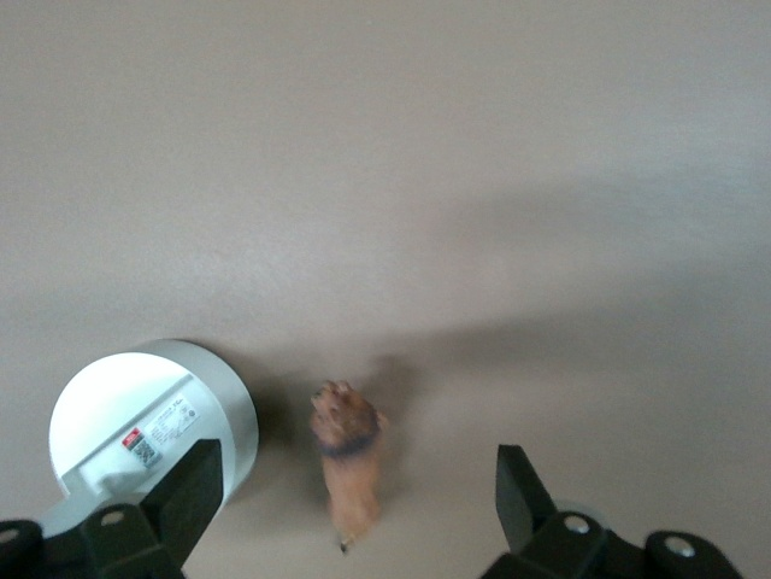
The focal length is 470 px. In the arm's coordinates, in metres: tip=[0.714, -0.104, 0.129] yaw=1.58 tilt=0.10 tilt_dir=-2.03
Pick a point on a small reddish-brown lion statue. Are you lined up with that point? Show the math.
Small reddish-brown lion statue: pixel (347, 466)
Where the gripper would land: (391, 385)
Offset right in the image: about -0.017 m
Offset up in the image: about -0.025 m
Image right, in the arm's axes = (cos(yaw), sin(yaw)) = (cos(1.58), sin(1.58)) = (-0.009, 1.000)
Image up, in the arm's axes = (-sin(yaw), cos(yaw)) = (-1.000, -0.009)
Move = offset right * image right + offset up * image up = -0.017 * (-0.009, 1.000) + (-0.025) * (-1.000, -0.009) = (0.025, -0.017) m
New position = tip + move = (0.714, -0.104) + (0.025, -0.017) = (0.739, -0.121) m
Length of the move = sqrt(0.025^2 + (-0.017)^2) = 0.030 m
Lined up (within 0.02 m)? 0.030 >= 0.02, so no
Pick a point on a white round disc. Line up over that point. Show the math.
White round disc: pixel (158, 416)
Where the gripper would land: (391, 385)
Offset right in the image: about -0.134 m
Offset up in the image: about -0.011 m
Image right, in the arm's axes = (cos(yaw), sin(yaw)) = (cos(1.58), sin(1.58)) = (-0.009, 1.000)
Image up, in the arm's axes = (-sin(yaw), cos(yaw)) = (-1.000, -0.009)
Move = offset right * image right + offset up * image up = -0.134 * (-0.009, 1.000) + (-0.011) * (-1.000, -0.009) = (0.012, -0.134) m
New position = tip + move = (0.714, -0.104) + (0.012, -0.134) = (0.726, -0.238) m
Length of the move = sqrt(0.012^2 + (-0.134)^2) = 0.135 m
Lined up before moving (within 0.02 m)? 0.135 >= 0.02, so no
